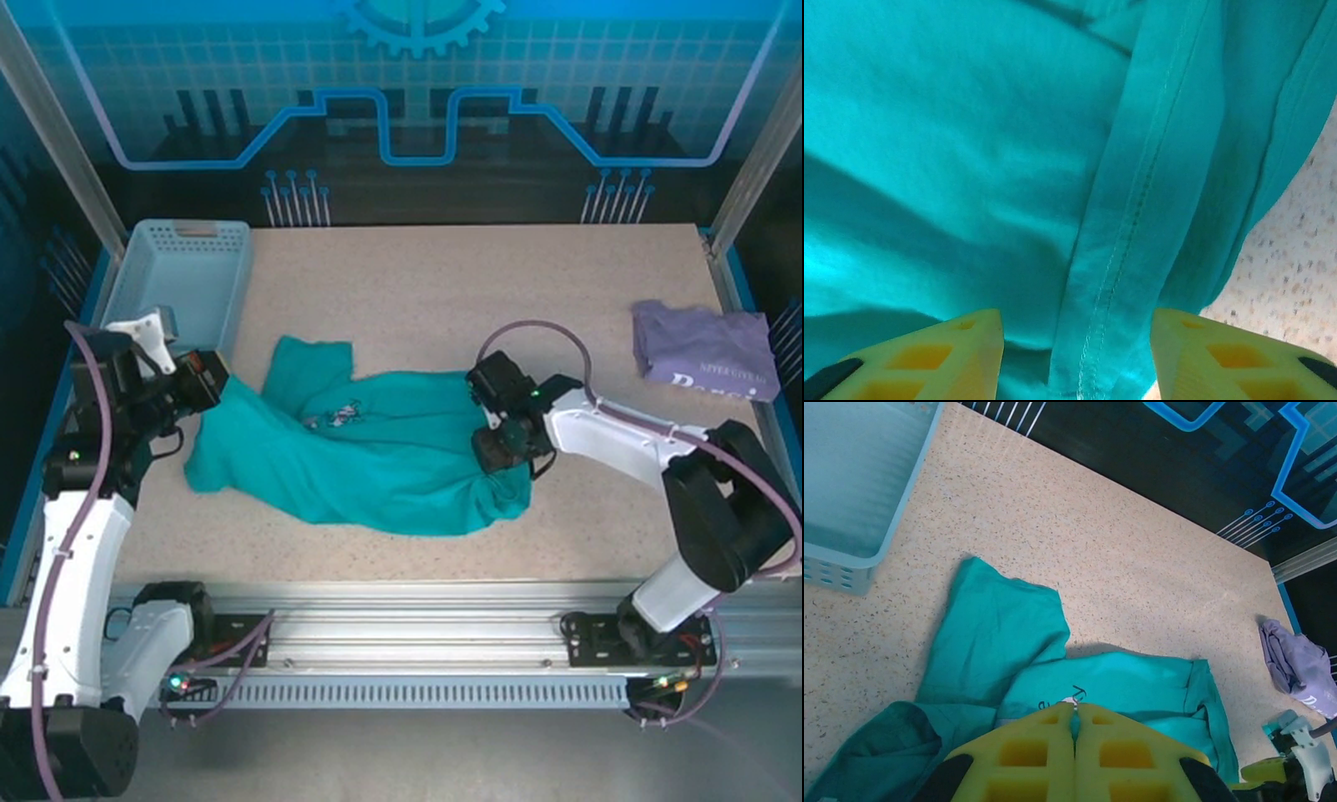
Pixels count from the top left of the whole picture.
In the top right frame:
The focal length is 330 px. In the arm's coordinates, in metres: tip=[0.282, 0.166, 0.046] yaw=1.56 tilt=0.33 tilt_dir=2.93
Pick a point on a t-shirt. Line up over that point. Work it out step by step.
T-shirt: pixel (971, 150)
Where the gripper would land: (1072, 295)
Offset right in the image ≈ -0.031 m
Offset up in the image ≈ 0.050 m
Image right, in the arm's axes = (cos(yaw), sin(yaw)) = (cos(1.56), sin(1.56)) = (0.011, 1.000)
Image up, in the arm's axes = (-sin(yaw), cos(yaw)) = (-1.000, 0.011)
Move = offset right × image right + offset up × image up = -0.031 × (0.011, 1.000) + 0.050 × (-1.000, 0.011) = (-0.050, -0.030) m
Goal = tip + move = (0.282, 0.166) + (-0.050, -0.030) = (0.232, 0.136) m
Length of the move = √((-0.050)² + (-0.030)²) = 0.058 m
Already lined up (within 0.02 m)? 0.058 ≥ 0.02, so no
